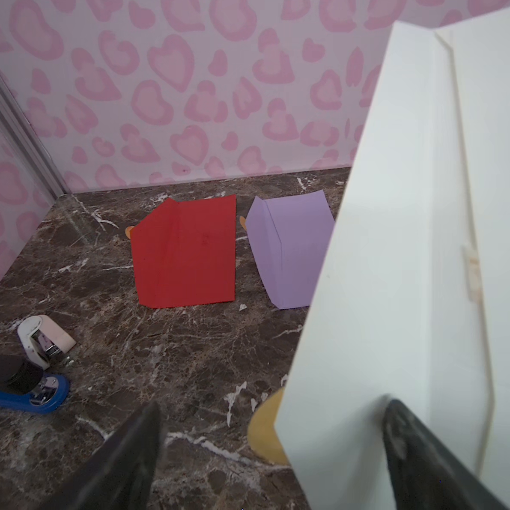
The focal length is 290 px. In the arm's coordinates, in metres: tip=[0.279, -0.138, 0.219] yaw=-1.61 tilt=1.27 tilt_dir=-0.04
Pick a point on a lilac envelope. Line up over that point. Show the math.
Lilac envelope: at (291, 223)
Where the gripper would land: (271, 508)
Error right in the image ≈ 0.035 m
Error up in the image ≈ 0.332 m
Image right, in the arm's axes = (cos(yaw), sin(yaw)) = (cos(-1.61), sin(-1.61)) = (-0.039, -0.999)
Image up, in the arm's axes = (-sin(yaw), cos(yaw)) = (0.999, -0.039)
Move = error right * image right + error up * image up = 0.035 * (-0.039, -0.999) + 0.332 * (0.999, -0.039) = (0.330, -0.048) m
Goal = tip + move = (0.279, -0.138) + (0.330, -0.048) = (0.609, -0.186) m
Length of the move = sqrt(0.330^2 + (-0.048)^2) = 0.333 m
Lined up before moving (within 0.02 m)? 0.333 >= 0.02, so no
